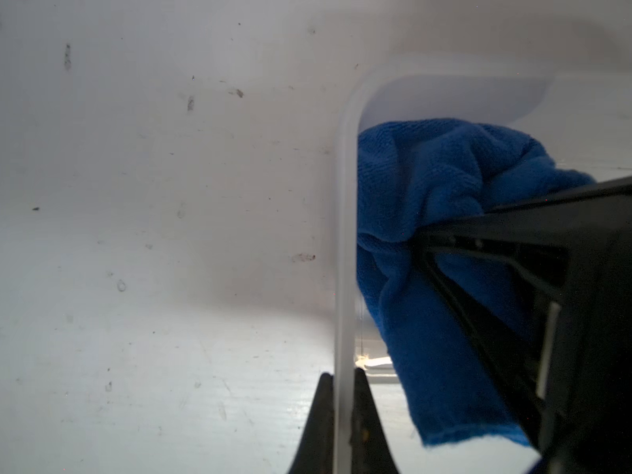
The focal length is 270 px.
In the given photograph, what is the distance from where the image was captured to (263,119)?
0.141m

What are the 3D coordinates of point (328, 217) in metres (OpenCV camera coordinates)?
(0.007, -0.010, 0.142)

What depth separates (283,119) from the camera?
0.462ft

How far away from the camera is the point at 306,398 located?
145mm

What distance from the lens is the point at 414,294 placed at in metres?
0.102

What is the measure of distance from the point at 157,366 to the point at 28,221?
9.4 centimetres

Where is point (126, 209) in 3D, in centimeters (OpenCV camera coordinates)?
(-9.6, -1.3, 14.4)

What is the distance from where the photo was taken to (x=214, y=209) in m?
0.143

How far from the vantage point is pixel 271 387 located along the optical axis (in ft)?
0.475

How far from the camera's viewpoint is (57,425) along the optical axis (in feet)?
0.482

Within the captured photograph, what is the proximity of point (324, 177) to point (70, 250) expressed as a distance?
13.4 centimetres

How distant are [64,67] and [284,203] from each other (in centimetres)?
12.8

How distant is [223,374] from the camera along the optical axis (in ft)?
0.476

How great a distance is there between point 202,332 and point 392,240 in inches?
4.28

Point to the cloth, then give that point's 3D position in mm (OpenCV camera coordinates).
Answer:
(431, 197), at (44, -14, 98)
